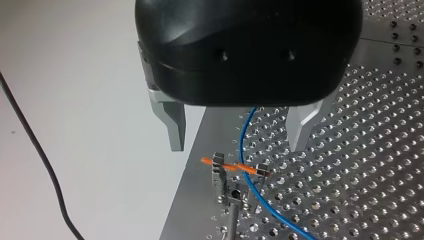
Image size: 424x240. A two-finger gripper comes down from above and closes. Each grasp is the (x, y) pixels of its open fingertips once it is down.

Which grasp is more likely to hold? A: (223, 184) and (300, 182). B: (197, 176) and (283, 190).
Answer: B

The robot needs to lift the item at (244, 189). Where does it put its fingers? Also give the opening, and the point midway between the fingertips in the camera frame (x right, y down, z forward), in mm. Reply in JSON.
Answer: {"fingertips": [[197, 177], [282, 188]], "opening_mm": 56, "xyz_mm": [16, 35, 200]}

